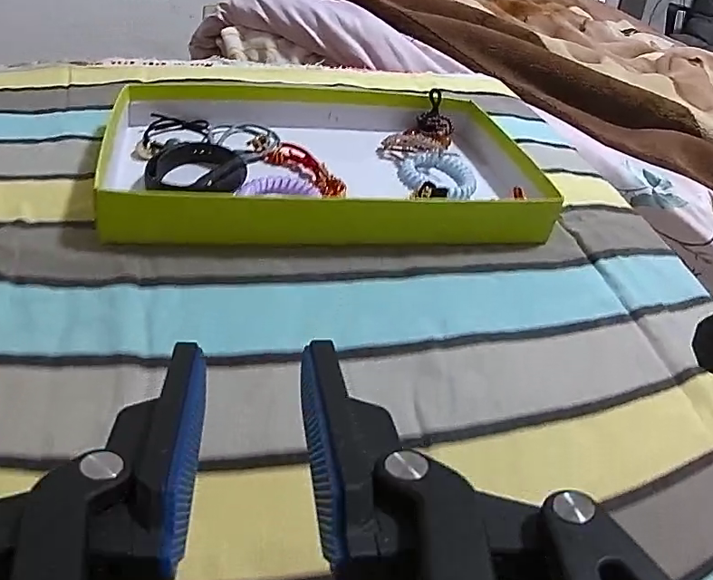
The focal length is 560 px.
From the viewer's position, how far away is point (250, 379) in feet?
0.763

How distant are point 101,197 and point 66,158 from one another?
106mm

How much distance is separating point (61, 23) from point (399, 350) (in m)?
1.269

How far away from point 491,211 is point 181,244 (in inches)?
6.98

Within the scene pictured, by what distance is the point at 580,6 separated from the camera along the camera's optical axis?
4.409 ft

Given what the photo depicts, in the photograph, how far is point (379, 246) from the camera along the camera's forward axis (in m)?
0.319

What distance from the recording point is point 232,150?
1.098 ft

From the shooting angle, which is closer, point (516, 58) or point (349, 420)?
point (349, 420)

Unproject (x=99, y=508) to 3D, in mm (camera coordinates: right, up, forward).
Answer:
(-36, -33, 71)

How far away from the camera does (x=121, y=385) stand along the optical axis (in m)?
0.214

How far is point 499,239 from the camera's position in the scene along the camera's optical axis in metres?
0.340

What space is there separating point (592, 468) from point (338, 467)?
189 millimetres

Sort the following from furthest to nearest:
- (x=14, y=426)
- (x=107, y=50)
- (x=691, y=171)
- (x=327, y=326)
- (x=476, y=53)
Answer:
(x=107, y=50) → (x=476, y=53) → (x=691, y=171) → (x=327, y=326) → (x=14, y=426)

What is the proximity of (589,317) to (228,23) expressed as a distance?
2.235ft

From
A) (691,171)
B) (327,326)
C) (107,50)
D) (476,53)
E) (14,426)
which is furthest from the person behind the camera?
(107,50)

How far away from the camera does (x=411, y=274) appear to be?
30.7 cm

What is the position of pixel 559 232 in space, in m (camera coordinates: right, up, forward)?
(0.141, 0.035, 0.367)

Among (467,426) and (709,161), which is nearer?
(467,426)

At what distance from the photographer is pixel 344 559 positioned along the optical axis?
2.89 inches

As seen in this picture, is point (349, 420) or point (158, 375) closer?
point (349, 420)

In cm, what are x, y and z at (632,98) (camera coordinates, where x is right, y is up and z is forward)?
(42.7, 26.5, 73.0)

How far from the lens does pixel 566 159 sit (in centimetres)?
45.2

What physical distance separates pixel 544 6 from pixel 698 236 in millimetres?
835
